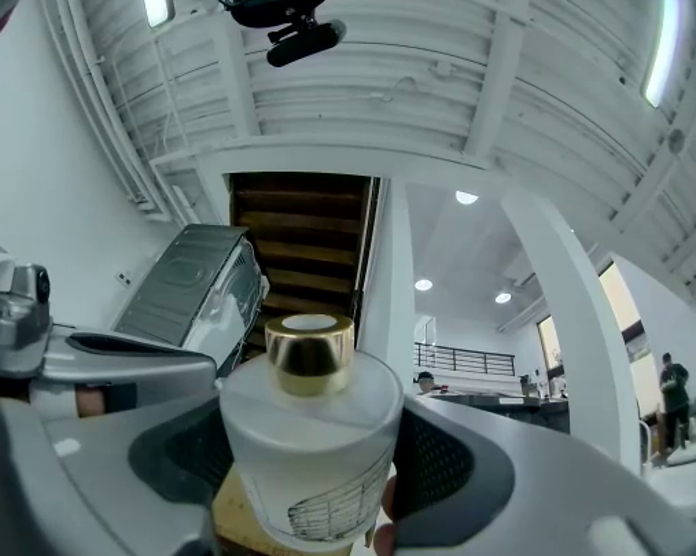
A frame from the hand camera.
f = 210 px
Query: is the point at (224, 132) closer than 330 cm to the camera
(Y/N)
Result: Y
